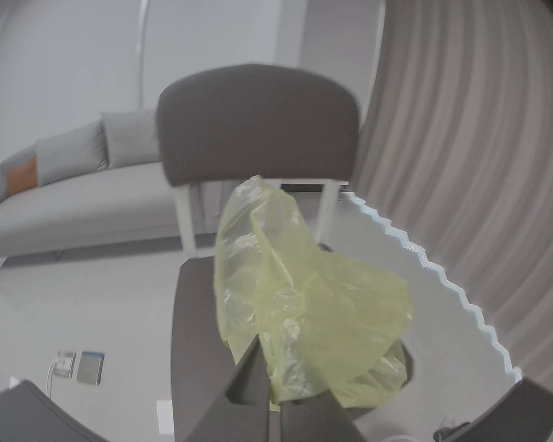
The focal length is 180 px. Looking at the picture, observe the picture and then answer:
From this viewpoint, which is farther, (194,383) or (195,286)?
(195,286)

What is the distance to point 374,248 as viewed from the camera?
1231 mm

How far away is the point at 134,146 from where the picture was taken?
0.960 meters

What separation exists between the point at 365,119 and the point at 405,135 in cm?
50.5

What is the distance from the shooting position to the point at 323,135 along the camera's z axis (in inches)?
12.83

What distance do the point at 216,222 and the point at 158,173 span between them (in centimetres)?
44.6

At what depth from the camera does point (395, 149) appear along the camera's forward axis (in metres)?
1.388

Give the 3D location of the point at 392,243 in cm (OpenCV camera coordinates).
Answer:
(94.9, 16.5, 132.3)

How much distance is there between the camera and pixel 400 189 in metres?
1.395

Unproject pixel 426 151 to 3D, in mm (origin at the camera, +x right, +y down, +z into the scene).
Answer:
(1130, -556, 1108)

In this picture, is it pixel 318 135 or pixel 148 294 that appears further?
pixel 148 294

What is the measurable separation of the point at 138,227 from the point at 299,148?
91.0 cm

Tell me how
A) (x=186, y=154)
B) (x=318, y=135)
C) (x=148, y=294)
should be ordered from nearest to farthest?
(x=186, y=154) → (x=318, y=135) → (x=148, y=294)

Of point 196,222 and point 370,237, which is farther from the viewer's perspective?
point 370,237

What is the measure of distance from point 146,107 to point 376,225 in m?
2.162

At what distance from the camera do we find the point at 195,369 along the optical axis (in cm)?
18.6

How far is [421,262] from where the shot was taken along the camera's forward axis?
114.5 cm

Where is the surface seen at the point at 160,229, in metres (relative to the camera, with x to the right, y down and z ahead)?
(-0.614, 0.034, 0.852)

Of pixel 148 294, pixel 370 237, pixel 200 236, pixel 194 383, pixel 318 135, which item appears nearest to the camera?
pixel 194 383

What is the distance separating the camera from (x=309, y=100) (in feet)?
0.955

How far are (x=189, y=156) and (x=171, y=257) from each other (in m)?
0.855

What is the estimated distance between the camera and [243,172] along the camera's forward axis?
0.317m

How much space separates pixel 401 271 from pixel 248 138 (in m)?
1.255
